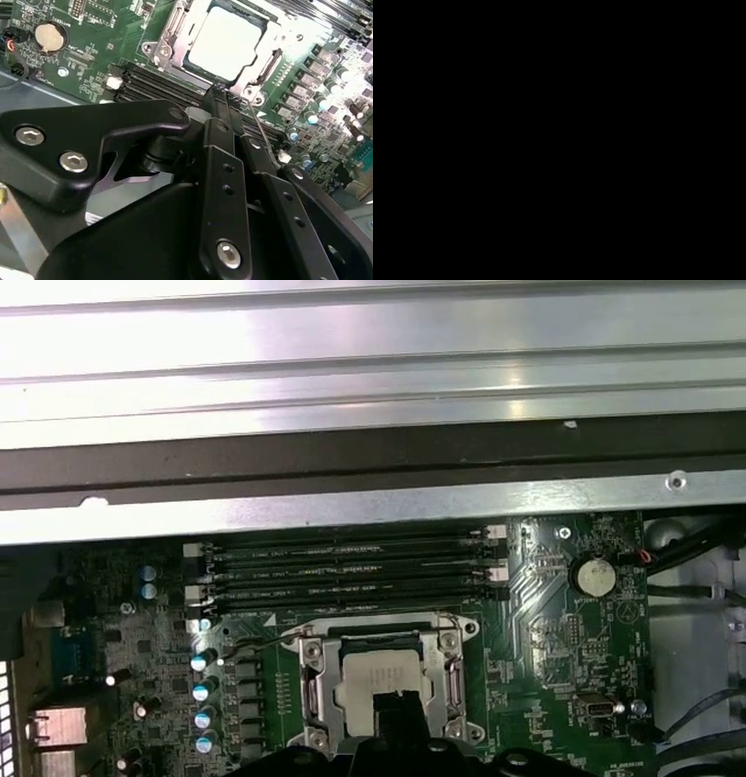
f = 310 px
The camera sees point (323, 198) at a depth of 4.2 in.
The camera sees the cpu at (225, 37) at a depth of 8.1 in.
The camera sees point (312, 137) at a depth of 10.1 in.
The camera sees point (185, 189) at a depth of 3.4 in.
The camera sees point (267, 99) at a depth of 9.4 in.
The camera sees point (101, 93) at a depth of 9.6 in.
